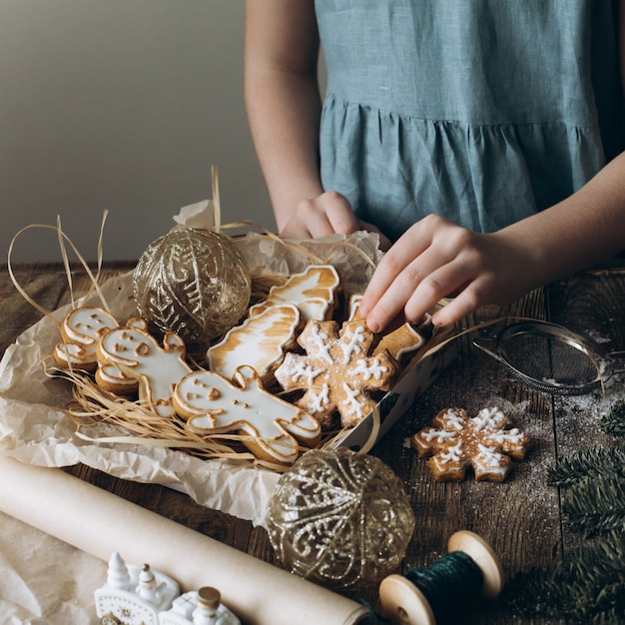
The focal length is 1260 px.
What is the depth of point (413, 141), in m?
1.04
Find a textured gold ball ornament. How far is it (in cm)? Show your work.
Position in the image: (339, 519)
Endpoints: (276, 490), (406, 548)
Size in pixels = √((406 − 276)² + (548 − 490)²) = 142 px
Actual size ≈ 7.9 cm
Depth = focal length × actual size ÷ size in pixels = 1260 × 7.9 ÷ 142 = 70.1 cm
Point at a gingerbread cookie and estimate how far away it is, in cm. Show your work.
Position in the image: (246, 414)
Endpoints: (176, 386), (316, 442)
Size in pixels = √((316 − 176)² + (442 − 386)²) = 151 px
Actual size ≈ 9.6 cm
Depth = focal length × actual size ÷ size in pixels = 1260 × 9.6 ÷ 151 = 80.1 cm
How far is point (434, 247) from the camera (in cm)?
84.9
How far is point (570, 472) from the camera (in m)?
0.76
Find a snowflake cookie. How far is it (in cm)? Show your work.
Position in the image: (336, 371)
Endpoints: (284, 361), (391, 381)
Size in pixels = √((391 − 284)² + (381 − 361)²) = 109 px
Actual size ≈ 7.2 cm
Depth = focal length × actual size ÷ size in pixels = 1260 × 7.2 ÷ 109 = 83.2 cm
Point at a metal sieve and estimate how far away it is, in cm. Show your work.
Position in the image: (550, 356)
Endpoints: (474, 338), (620, 370)
Size in pixels = √((620 − 474)² + (370 − 338)²) = 149 px
Actual size ≈ 10.3 cm
Depth = focal length × actual size ÷ size in pixels = 1260 × 10.3 ÷ 149 = 87.1 cm
